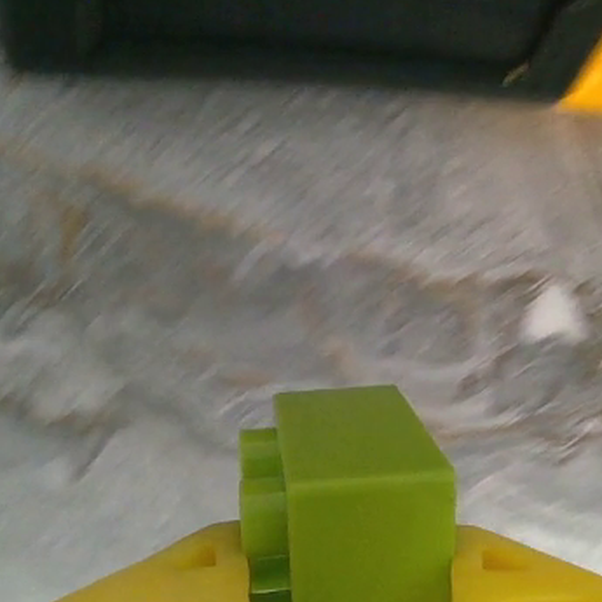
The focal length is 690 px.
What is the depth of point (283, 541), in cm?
7.9
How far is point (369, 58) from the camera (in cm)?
13.1
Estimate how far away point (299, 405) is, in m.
0.097
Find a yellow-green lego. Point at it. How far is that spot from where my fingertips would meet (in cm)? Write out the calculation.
Where the fingertips would meet: at (346, 569), depth ≈ 9.3 cm
Yellow-green lego: at (349, 475), depth ≈ 7.6 cm
Ahead = object depth − fingertip depth = 7.6 − 9.3 = -1.7 cm
Right of the fingertips ≈ 0.0 cm
Down from the fingertips ≈ -1.7 cm
Total distance = √(ahead² + right² + down²) = √((-1.7)² + 0.0² + (-1.7)²) = 2.4 cm
